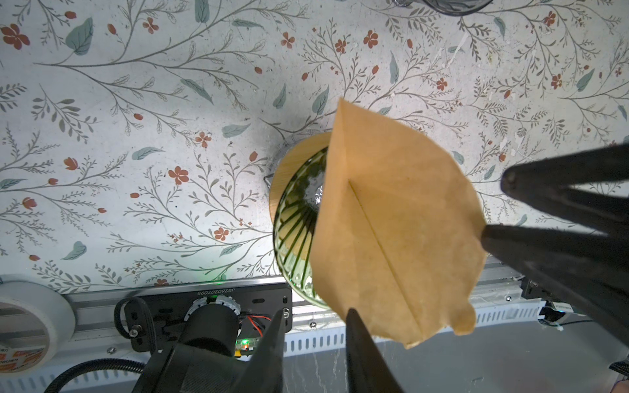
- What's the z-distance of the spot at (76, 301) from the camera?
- Somewhere near 10.1 in.
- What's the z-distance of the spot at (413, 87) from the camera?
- Somewhere near 10.7 in.
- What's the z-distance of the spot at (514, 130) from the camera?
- Somewhere near 12.3 in.
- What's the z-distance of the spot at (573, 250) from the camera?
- Somewhere near 2.6 in.
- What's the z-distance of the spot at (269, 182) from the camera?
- Somewhere near 10.4 in.
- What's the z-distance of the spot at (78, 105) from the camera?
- Somewhere near 8.4 in.
